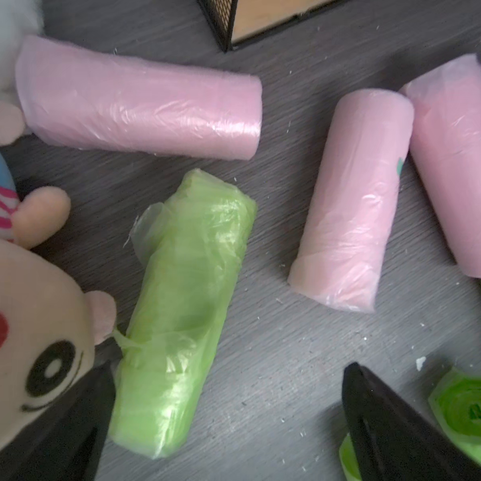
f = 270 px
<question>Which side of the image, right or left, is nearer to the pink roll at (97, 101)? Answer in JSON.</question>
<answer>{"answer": "left"}</answer>
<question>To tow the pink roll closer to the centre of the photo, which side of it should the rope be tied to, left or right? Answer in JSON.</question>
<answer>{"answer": "right"}</answer>
